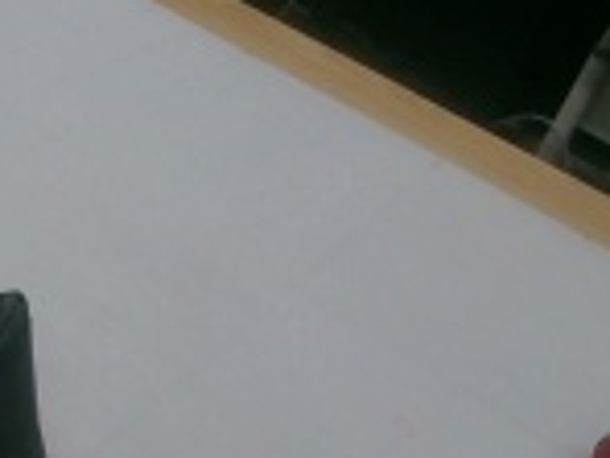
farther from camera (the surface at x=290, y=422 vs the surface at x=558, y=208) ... The surface at x=558, y=208
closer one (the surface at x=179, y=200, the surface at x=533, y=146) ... The surface at x=179, y=200
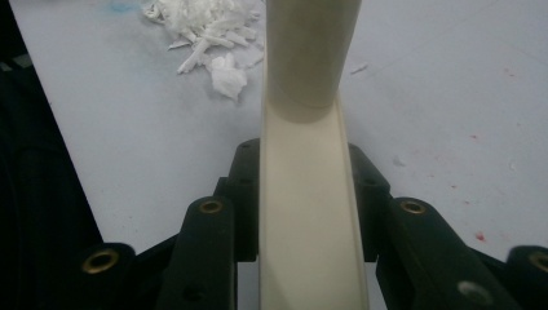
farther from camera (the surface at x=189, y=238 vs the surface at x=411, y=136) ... The surface at x=411, y=136
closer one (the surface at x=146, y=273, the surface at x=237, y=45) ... The surface at x=146, y=273
